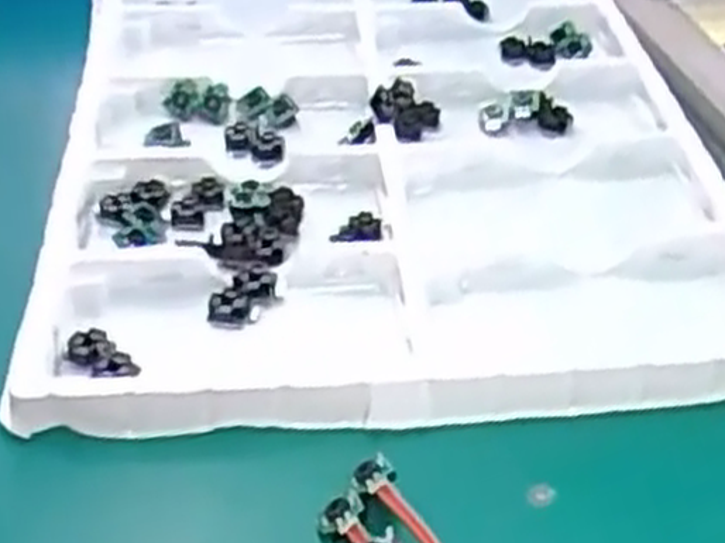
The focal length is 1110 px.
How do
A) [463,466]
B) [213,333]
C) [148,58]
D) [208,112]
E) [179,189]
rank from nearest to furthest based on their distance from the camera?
[463,466], [213,333], [179,189], [208,112], [148,58]

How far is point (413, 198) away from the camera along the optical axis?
492 millimetres

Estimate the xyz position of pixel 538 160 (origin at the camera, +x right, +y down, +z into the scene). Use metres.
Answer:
(0.083, -0.053, 0.517)

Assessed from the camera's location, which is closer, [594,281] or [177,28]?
[594,281]

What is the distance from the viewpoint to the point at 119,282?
0.429 meters

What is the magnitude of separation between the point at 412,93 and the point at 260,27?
105 millimetres

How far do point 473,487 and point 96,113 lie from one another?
0.858ft

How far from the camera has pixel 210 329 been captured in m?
0.424

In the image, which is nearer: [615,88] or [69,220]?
[69,220]

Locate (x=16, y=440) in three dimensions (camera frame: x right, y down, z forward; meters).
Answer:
(-0.116, 0.056, 0.377)

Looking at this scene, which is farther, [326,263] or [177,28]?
[177,28]

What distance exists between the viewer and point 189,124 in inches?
20.65

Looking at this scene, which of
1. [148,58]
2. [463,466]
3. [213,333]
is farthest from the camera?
[148,58]

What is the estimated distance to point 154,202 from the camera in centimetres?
47.4

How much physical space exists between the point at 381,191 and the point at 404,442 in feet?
0.472

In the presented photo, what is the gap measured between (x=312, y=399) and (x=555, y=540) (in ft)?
0.302

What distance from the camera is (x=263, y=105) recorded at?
0.533 meters

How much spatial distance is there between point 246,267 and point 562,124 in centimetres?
18.7

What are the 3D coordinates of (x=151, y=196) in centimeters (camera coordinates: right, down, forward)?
(-9.0, -3.2, 47.5)

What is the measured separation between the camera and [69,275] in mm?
425

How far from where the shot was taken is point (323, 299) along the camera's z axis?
43.8 centimetres

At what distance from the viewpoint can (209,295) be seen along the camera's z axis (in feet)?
1.412

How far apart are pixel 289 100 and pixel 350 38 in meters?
0.099
